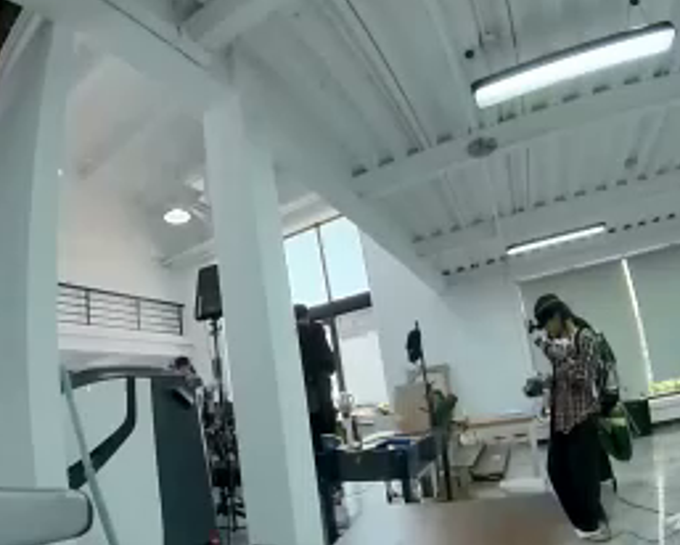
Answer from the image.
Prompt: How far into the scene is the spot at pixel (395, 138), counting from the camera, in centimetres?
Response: 301.7 centimetres or so.

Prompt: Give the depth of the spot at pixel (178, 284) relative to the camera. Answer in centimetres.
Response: Close to 814.4 centimetres.

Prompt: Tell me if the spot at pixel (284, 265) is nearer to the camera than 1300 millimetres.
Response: Nope.

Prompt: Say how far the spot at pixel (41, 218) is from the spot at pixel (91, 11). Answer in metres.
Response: About 0.910 metres apart.

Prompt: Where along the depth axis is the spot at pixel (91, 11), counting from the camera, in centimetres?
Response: It's 126.5 centimetres away.

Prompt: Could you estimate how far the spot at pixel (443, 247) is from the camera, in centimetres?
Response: Estimated at 482.2 centimetres.

